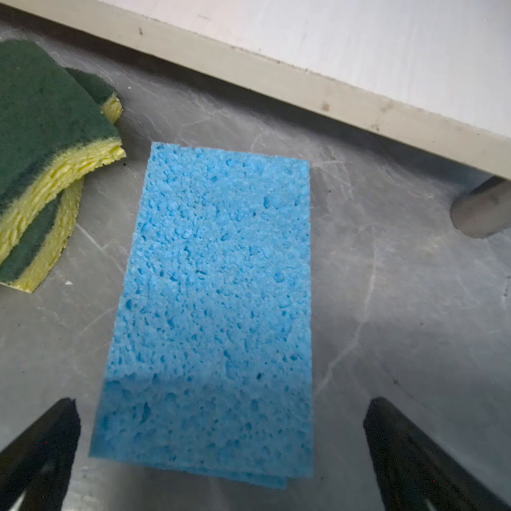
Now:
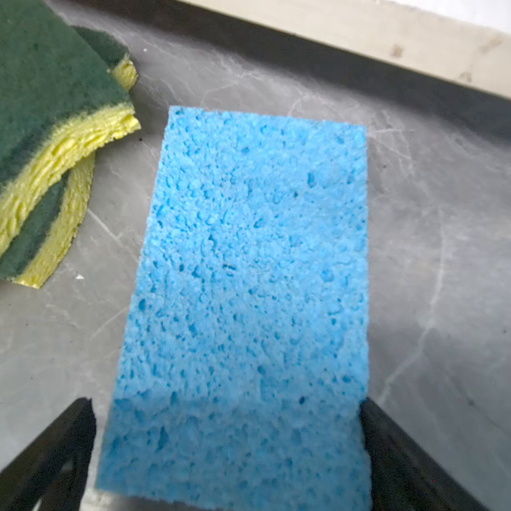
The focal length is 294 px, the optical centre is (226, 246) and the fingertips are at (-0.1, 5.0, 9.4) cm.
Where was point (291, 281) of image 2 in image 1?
[250, 282]
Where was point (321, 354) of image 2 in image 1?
[274, 339]
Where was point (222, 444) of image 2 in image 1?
[195, 414]
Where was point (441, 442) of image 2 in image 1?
[372, 414]
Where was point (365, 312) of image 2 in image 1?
[308, 305]
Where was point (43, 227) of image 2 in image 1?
[39, 238]
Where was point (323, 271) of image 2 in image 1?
[275, 274]
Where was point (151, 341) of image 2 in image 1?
[136, 333]
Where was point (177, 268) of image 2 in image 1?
[158, 274]
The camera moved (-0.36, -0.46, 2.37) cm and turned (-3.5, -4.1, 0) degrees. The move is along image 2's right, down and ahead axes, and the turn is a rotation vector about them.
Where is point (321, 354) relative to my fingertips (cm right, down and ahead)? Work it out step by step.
In image 1: (274, 339)
Lens distortion: small
With the camera's turn undone = (274, 339) rotated by (3.5, 4.1, 0) degrees = (295, 321)
Disparity in y = 321 - 354 = -33 px
Pixels from centre = 321 - 246 = 75 px
Depth = (focal length · move down - pixels from centre · move ahead) / disparity = (294 · (-0.46) - 75 · 2.37) / (-33) = (-135.24 - 177.75) / (-33) = -312.99 / (-33) = 9.5 cm
Right of the camera ≈ 3.1 cm
Down from the camera ≈ 3.3 cm
Offset = (right, down, depth) - fingertips = (3.1, 3.3, 9.5) - (-0.1, 5.0, 9.4) = (3.2, -1.7, 0.1) cm
Between the fingers? maybe
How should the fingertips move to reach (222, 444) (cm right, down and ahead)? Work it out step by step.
In image 1: (195, 414)
Lens distortion: small
With the camera's turn undone = (195, 414) rotated by (3.5, 4.1, 0) degrees = (217, 390)
Disparity in y = 390 - 444 = -54 px
Pixels from centre = 390 - 246 = 144 px
Depth = (focal length · move down - pixels from centre · move ahead) / disparity = (294 · (-0.46) - 144 · 2.37) / (-54) = (-135.24 - 341.28) / (-54) = -476.52 / (-54) = 8.8 cm
Right of the camera ≈ -0.1 cm
Down from the camera ≈ 5.6 cm
Offset = (right, down, depth) - fingertips = (-0.1, 5.6, 8.8) - (-0.1, 5.0, 9.4) = (0.0, 0.6, -0.6) cm
Between the fingers? yes
